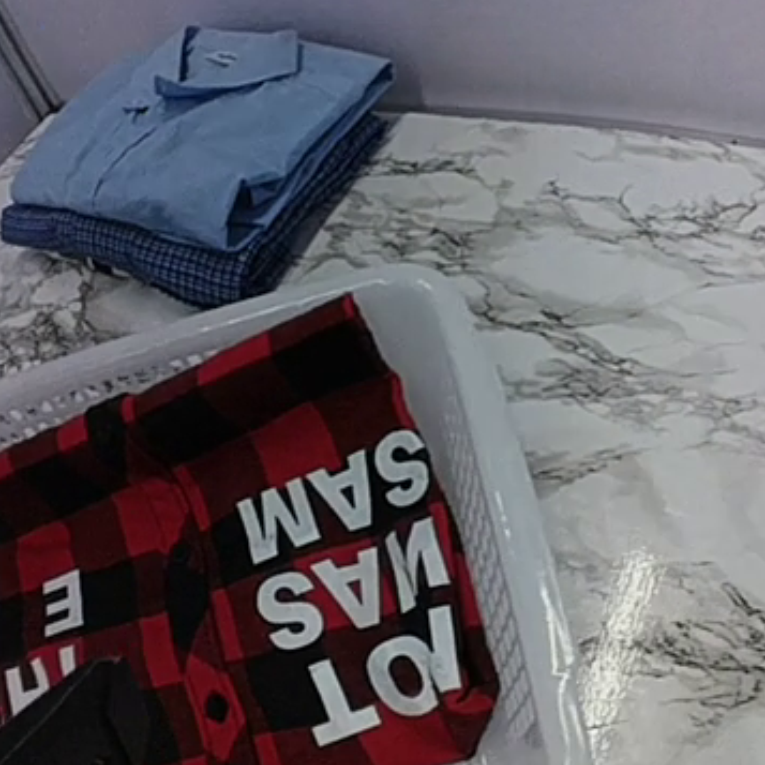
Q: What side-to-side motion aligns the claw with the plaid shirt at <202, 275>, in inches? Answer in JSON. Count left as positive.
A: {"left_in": 6.1}
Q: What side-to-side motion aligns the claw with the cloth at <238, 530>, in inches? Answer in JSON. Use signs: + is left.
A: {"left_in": 3.9}
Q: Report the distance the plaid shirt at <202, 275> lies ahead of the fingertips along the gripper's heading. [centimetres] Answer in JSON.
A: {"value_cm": 38.0}
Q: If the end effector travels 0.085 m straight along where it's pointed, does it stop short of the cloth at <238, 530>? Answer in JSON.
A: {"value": true}
